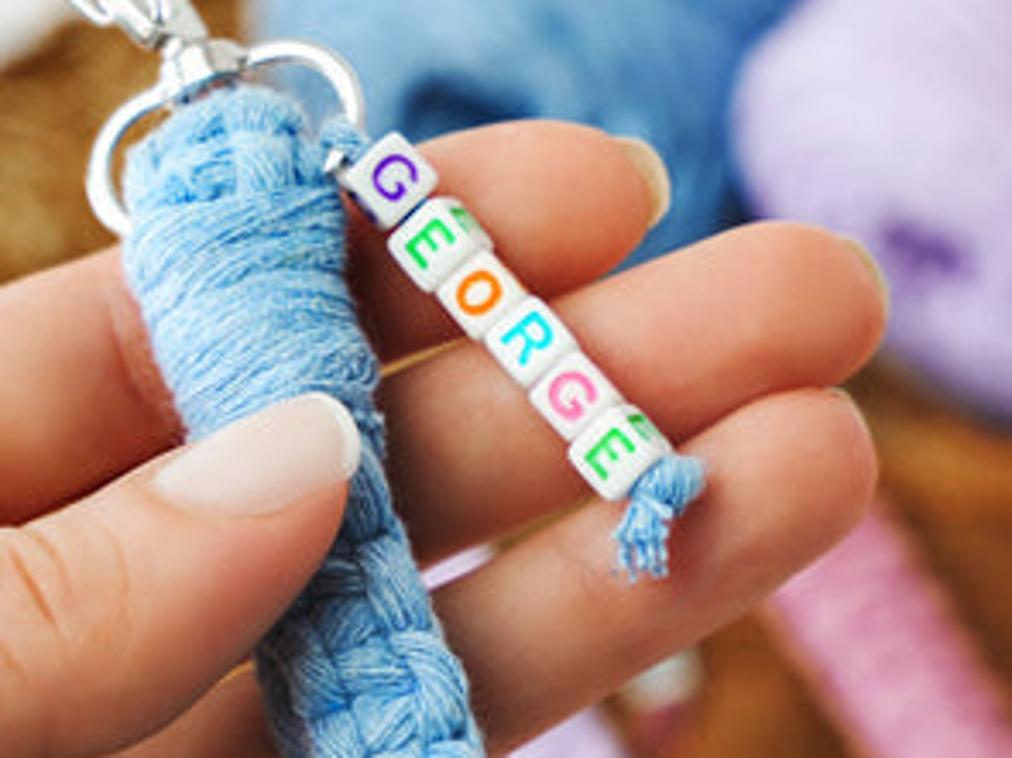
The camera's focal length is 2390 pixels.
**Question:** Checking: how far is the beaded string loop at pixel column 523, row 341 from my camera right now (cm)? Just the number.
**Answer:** 17.8

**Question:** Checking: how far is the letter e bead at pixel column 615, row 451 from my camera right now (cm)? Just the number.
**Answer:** 17.6

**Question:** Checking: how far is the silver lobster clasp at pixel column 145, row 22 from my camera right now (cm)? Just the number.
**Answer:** 18.4

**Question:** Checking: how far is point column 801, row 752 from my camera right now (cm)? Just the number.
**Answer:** 26.3

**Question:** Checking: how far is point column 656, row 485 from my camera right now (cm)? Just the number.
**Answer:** 17.4

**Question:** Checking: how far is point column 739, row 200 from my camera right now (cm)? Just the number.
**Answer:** 27.2

